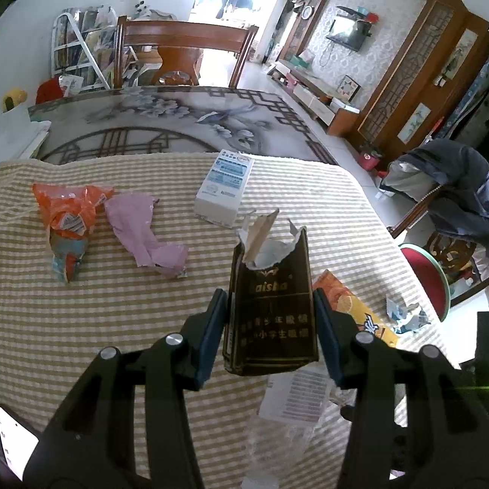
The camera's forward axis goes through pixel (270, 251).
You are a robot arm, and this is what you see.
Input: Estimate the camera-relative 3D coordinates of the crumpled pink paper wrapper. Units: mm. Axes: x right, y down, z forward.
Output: (-120, -2, 191)
